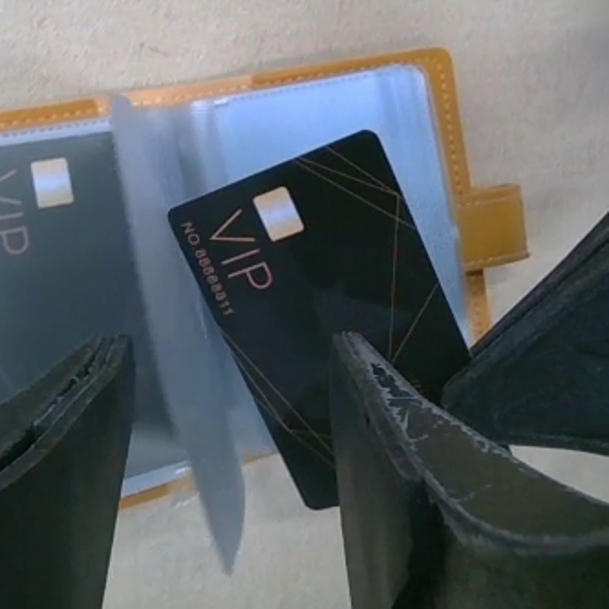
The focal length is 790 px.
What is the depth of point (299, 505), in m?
0.224
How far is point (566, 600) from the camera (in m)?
0.044
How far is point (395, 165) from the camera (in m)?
0.202
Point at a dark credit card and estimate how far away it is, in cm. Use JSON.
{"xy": [304, 249], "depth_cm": 17.3}
